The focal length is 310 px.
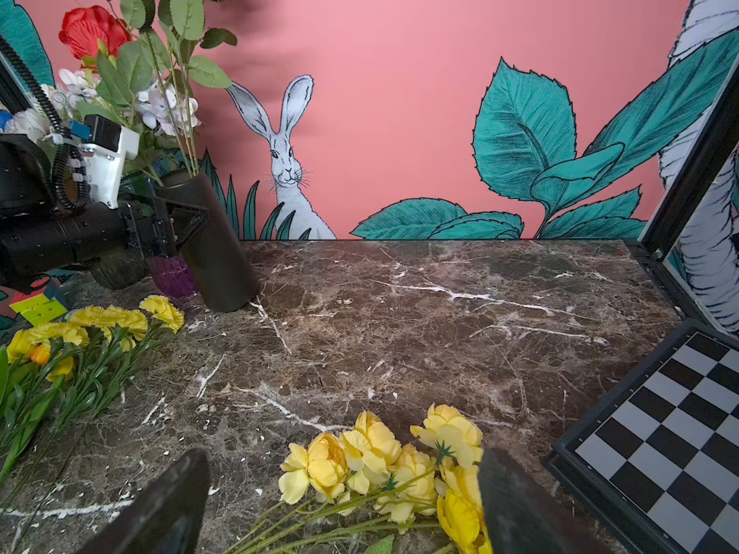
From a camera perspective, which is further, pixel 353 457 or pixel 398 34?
pixel 398 34

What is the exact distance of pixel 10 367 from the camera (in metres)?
0.420

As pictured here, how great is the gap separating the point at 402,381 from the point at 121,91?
20.03 inches

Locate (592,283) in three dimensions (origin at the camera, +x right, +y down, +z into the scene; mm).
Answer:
(339, 11, 511)

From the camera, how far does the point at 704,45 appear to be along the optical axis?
453mm

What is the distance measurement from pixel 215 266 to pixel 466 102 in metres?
0.471

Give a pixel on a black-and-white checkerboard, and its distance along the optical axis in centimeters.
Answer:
(688, 432), 30.9 centimeters

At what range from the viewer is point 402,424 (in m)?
0.364

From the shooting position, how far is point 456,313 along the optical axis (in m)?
0.485

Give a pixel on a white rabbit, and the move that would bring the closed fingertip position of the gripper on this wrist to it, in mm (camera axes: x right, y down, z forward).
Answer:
(287, 163), offset (-158, -265, 521)

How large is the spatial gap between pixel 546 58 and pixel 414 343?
0.427 meters

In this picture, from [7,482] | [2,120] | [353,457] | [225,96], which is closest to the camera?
[353,457]

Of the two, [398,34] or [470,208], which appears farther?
[470,208]

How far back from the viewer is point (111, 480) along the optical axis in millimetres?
329

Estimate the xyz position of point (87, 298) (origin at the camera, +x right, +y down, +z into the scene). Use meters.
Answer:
(-0.576, 0.041, 0.578)

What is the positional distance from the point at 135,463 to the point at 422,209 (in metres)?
0.591

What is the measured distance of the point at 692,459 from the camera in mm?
293

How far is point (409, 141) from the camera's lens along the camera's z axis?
568mm

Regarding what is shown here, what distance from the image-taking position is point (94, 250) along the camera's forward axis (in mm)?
319
